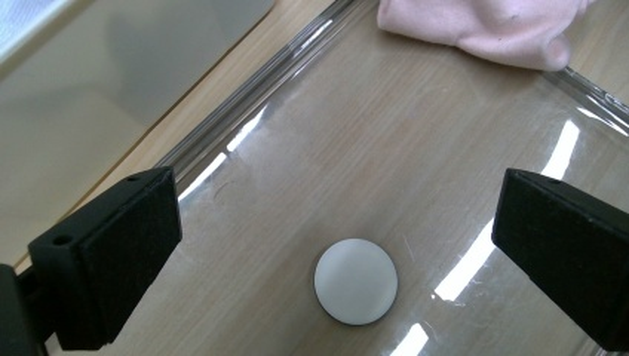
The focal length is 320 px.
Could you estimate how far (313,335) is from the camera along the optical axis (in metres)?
0.138

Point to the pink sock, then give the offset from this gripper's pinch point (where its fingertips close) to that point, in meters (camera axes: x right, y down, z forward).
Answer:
[481,28], offset (0.079, -0.081, 0.058)

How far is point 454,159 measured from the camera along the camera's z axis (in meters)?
0.156

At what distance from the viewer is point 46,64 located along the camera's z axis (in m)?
0.096

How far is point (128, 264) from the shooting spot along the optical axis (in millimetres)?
67

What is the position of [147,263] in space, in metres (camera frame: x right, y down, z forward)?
(-0.039, 0.020, 0.074)

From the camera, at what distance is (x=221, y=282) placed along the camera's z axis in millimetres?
144

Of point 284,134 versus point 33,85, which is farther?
point 284,134

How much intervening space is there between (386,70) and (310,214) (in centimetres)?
8.5

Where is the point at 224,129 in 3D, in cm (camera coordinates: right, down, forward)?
(-4.5, -2.4, 16.2)

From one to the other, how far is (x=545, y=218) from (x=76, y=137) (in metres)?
0.155

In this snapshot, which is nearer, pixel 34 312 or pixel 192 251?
pixel 34 312

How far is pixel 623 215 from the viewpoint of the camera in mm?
64

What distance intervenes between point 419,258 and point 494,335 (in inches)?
1.73

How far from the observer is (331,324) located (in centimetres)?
13.9

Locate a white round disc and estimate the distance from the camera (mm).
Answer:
[356, 282], 138 mm

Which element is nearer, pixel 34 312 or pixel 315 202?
pixel 34 312

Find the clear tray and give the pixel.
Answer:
(459, 171)

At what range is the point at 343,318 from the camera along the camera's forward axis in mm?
135

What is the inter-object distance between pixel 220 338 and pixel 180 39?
129 millimetres
